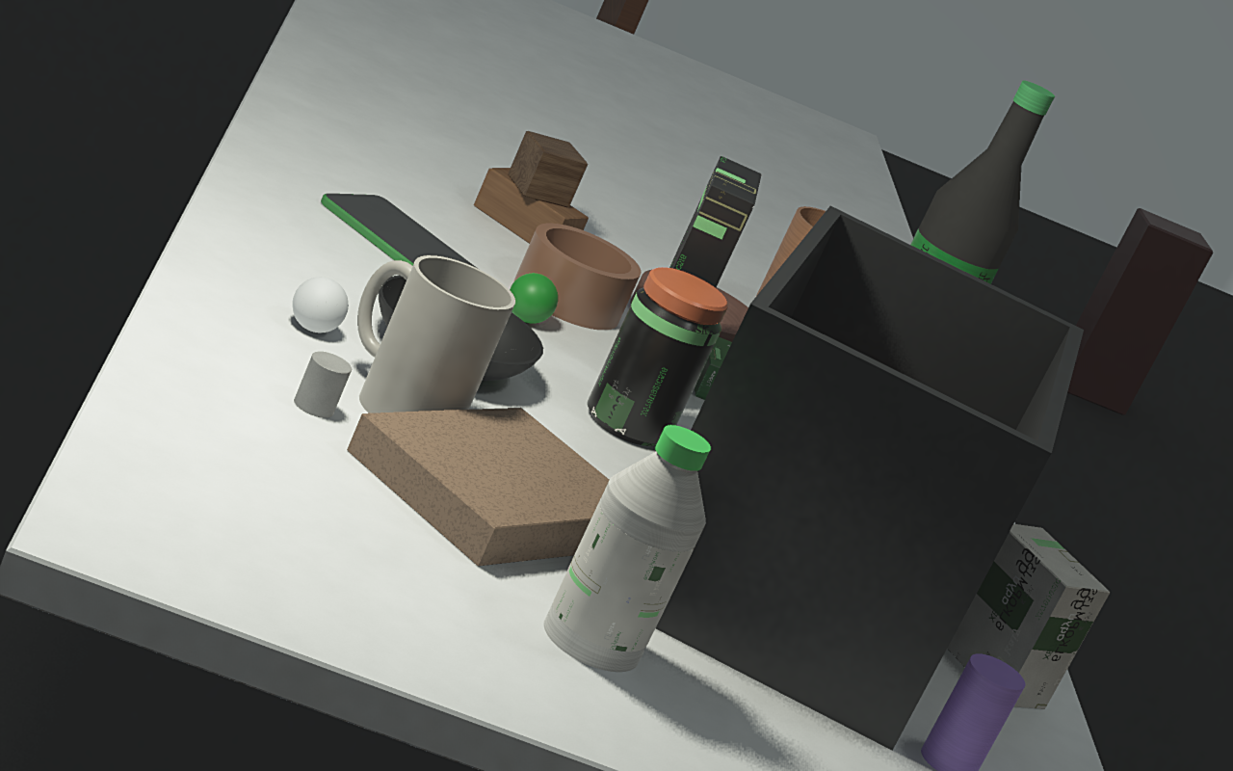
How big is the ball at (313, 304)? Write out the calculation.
True size: about 3.9 cm
Edges: (292, 304), (348, 304)
Size in the image = 348 - 292 = 56 px
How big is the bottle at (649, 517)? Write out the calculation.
True size: about 15.3 cm
Edges: (582, 661), (690, 431)
Size in the image = sqrt((690 - 582)^2 + (661 - 431)^2) = 254 px
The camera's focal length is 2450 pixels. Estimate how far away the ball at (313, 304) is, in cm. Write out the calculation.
Distance = focal length * true size / size in the image = 2450 * 3.9 / 56 = 170.6 cm
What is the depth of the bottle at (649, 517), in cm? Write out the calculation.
Distance = focal length * true size / size in the image = 2450 * 15.3 / 254 = 147.6 cm
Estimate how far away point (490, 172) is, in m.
2.132
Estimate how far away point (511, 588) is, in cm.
151.4
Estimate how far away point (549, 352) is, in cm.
190.3
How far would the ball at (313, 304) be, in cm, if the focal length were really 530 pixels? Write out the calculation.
Distance = focal length * true size / size in the image = 530 * 3.9 / 56 = 36.9 cm
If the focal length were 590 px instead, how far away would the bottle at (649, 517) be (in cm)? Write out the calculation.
Distance = focal length * true size / size in the image = 590 * 15.3 / 254 = 35.5 cm
